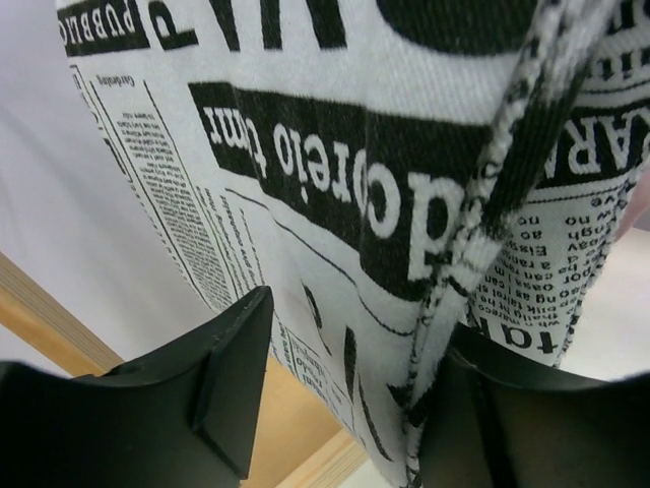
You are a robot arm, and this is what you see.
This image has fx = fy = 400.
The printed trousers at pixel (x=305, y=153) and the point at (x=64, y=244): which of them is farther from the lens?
The point at (x=64, y=244).
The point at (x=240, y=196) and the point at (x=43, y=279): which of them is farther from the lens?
The point at (x=43, y=279).
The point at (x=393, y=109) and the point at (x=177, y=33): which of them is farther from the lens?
The point at (x=177, y=33).
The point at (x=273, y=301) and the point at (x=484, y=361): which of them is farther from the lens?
The point at (x=273, y=301).
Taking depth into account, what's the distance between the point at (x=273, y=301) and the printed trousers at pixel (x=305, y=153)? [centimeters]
8.1 cm.
